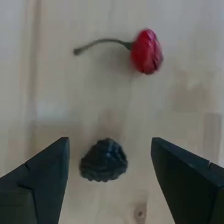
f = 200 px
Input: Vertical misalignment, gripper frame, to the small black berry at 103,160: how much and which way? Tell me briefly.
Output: Approximately 0.6 centimeters down.
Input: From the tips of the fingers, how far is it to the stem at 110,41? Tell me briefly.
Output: Estimated at 6.3 centimeters.
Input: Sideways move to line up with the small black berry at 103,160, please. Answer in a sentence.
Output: My estimate is 0.7 centimeters to the left.
